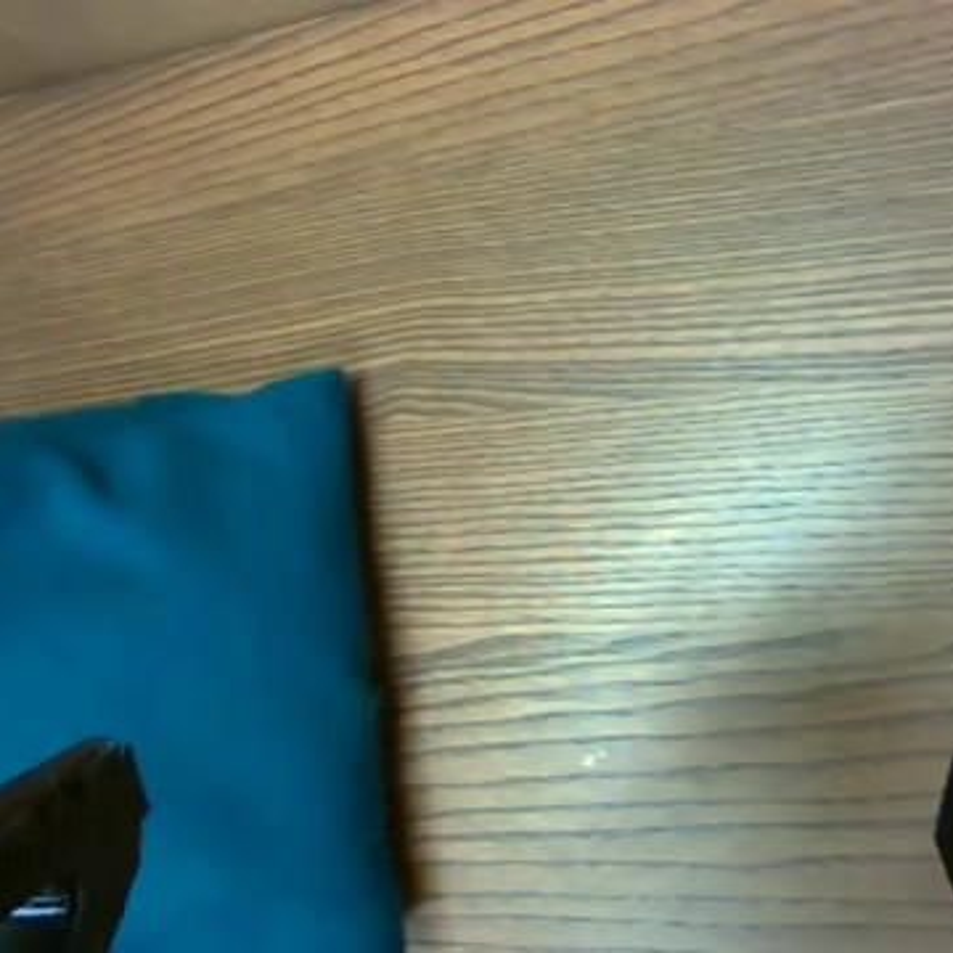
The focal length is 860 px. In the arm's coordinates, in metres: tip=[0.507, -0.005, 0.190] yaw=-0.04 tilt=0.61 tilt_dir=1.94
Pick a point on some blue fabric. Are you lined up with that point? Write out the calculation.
Blue fabric: at (38, 583)
Where the gripper would land, going straight down: (703, 649)
Error right in the picture: about -0.236 m
Error up in the picture: about 0.020 m
Picture right, in the arm's axes = (cos(yaw), sin(yaw)) = (cos(-0.04), sin(-0.04)) = (0.999, -0.040)
Picture up, in the arm's axes = (-sin(yaw), cos(yaw)) = (0.040, 0.999)
Move = error right * picture right + error up * picture up = -0.236 * (0.999, -0.040) + 0.020 * (0.040, 0.999) = (-0.235, 0.029) m
New position = tip + move = (0.507, -0.005) + (-0.235, 0.029) = (0.272, 0.024) m
Length of the move = sqrt((-0.235)^2 + 0.029^2) = 0.237 m
Lined up (within 0.02 m)? 0.237 >= 0.02, so no
